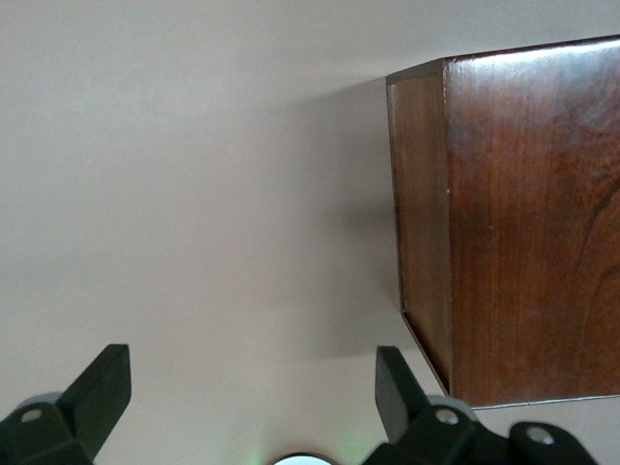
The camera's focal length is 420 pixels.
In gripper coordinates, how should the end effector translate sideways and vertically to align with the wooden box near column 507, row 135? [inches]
right by 8.1 inches, up by 4.3 inches
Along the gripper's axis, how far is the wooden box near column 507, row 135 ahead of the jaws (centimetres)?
approximately 20.5 centimetres
